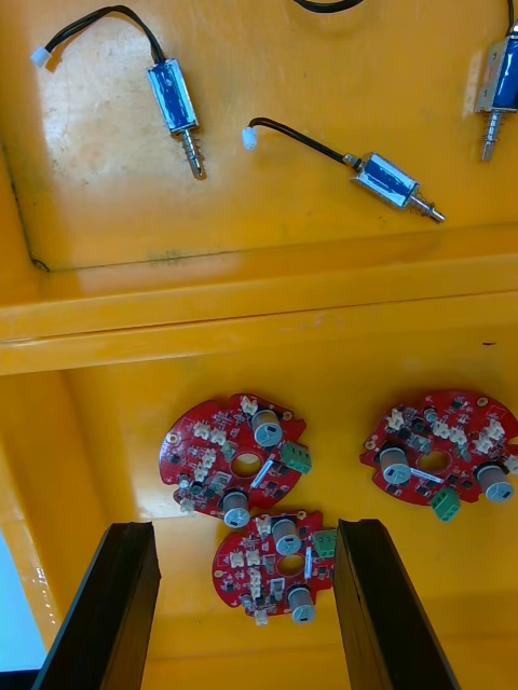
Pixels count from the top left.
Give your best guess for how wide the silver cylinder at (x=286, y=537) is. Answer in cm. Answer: 1.5
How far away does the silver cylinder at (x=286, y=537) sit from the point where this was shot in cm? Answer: 26.2
